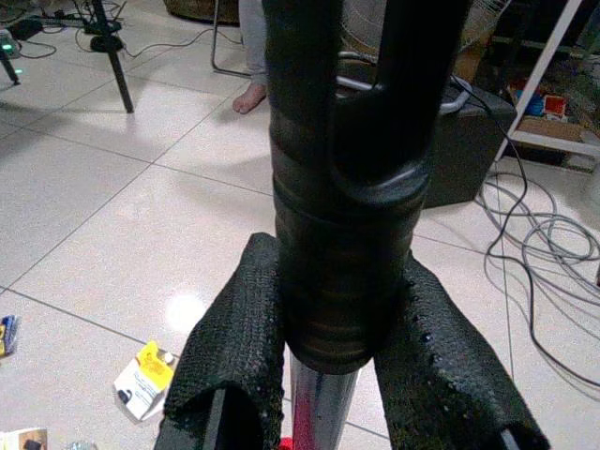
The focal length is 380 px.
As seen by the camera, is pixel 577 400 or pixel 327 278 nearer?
pixel 327 278

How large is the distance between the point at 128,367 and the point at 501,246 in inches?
37.34

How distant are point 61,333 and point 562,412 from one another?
3.307 feet

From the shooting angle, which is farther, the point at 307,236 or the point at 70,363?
the point at 70,363

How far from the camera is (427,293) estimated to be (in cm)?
7.3

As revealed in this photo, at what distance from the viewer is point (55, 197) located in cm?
107.6

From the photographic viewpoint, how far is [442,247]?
1.010m

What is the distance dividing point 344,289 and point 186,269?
897mm

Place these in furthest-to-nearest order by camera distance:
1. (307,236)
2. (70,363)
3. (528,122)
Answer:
(528,122) > (70,363) > (307,236)

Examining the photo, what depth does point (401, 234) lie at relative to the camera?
6.3 centimetres

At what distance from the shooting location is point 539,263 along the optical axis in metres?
0.987

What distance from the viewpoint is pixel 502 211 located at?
113.6 cm

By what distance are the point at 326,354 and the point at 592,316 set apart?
106.6 cm

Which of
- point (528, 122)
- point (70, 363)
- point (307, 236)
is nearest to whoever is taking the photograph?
point (307, 236)

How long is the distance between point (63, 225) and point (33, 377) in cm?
42.2

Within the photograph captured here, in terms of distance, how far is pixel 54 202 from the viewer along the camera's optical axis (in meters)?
1.063

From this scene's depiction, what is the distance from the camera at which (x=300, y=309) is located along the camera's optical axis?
2.95 inches

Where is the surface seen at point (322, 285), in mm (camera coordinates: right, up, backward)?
(4, -12, -67)

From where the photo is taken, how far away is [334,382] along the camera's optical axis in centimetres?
9.5

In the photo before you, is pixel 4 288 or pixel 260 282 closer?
pixel 260 282

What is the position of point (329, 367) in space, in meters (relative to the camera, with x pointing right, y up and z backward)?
(0.007, -0.033, -0.085)

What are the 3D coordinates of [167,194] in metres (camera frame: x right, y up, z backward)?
(-0.386, 0.070, -1.105)

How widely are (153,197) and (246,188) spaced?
0.267 metres
